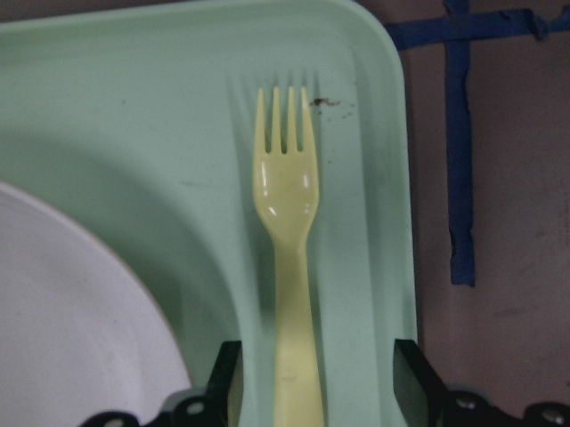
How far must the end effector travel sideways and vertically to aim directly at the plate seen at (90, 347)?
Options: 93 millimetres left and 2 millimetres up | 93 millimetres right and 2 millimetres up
93 millimetres left and 2 millimetres up

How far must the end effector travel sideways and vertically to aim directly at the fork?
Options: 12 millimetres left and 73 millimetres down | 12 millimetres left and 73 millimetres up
12 millimetres left and 73 millimetres up

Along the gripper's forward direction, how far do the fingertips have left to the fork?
8 millimetres

